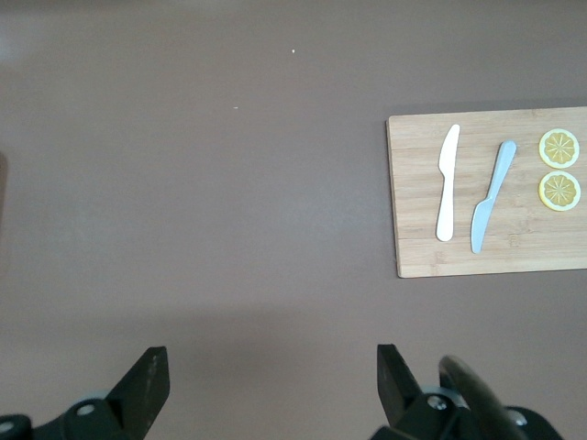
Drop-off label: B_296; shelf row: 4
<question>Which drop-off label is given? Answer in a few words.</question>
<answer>B_296</answer>
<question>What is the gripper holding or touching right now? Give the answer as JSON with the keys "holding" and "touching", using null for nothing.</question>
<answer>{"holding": null, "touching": null}</answer>
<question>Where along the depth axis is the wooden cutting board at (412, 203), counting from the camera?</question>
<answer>Approximately 20.1 inches.</answer>
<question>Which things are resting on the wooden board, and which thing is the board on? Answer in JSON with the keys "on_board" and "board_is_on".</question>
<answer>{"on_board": ["white knife", "light blue knife", "two lemon slices"], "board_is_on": "plain grey surface"}</answer>
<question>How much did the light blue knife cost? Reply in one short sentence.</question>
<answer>The photo can't tell me what the light blue knife cost.</answer>
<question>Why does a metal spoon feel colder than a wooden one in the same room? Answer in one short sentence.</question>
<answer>Metal conducts heat away from your hand faster than wood does.</answer>
